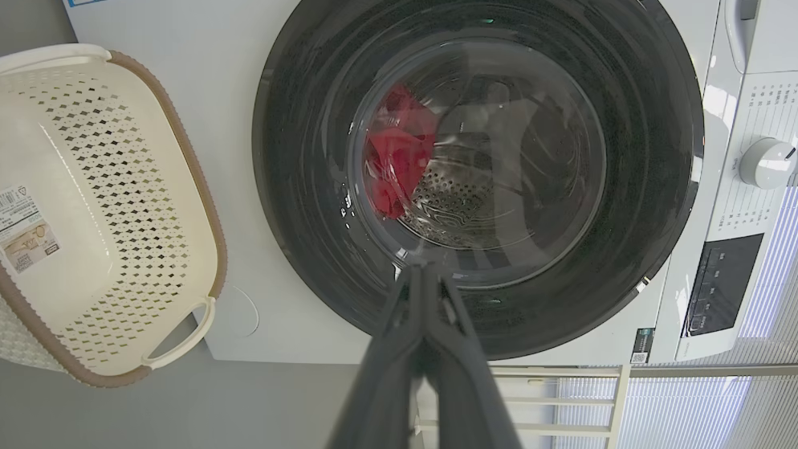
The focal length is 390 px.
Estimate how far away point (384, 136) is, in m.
0.487
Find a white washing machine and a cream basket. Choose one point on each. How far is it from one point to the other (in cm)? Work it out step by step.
White washing machine: at (444, 85), depth: about 45.3 cm
Cream basket: at (72, 252), depth: about 40.1 cm
Offset across the image: about 44.3 cm
Depth offset = 45.3 - 40.1 = 5.2 cm
Total distance = sqrt(offset across the image^2 + depth offset^2) = sqrt(44.3^2 + 5.2^2) = 44.6 cm
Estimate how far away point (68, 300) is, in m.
0.389
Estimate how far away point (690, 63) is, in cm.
32.0
